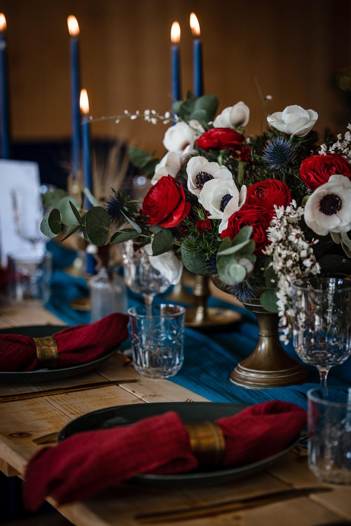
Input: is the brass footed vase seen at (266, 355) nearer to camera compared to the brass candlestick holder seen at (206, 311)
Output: yes
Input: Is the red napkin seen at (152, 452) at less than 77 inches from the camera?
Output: yes
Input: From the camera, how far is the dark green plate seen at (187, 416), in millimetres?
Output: Around 1053 millimetres.
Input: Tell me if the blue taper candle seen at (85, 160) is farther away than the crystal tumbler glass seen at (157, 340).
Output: yes
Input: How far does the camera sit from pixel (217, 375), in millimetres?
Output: Close to 1249 millimetres.
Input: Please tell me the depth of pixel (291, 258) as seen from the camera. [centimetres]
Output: It's roughly 105.7 centimetres from the lens.
